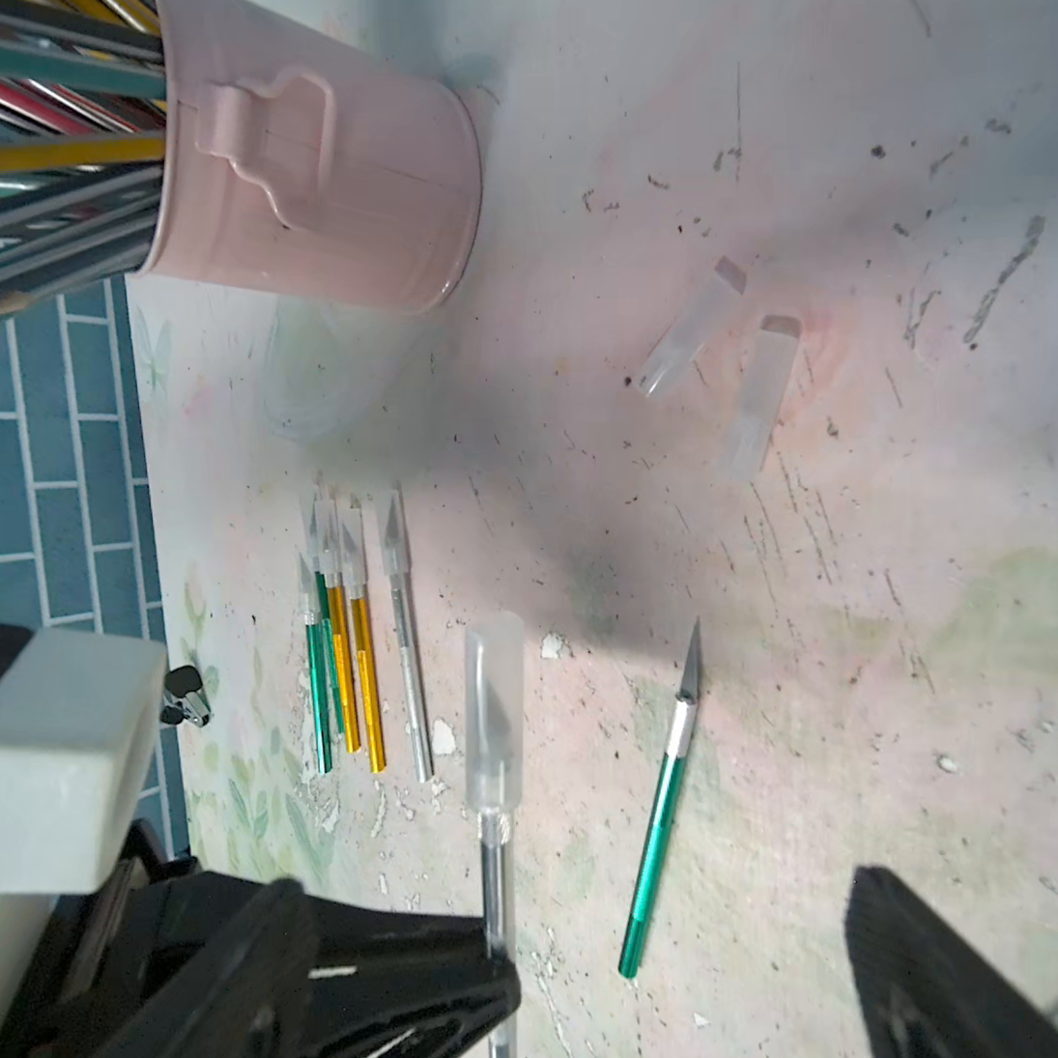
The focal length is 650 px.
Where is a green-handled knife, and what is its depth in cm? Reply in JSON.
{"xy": [693, 662], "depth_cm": 22.1}
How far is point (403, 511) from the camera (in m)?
0.332
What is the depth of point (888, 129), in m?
0.166
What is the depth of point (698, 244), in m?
0.205
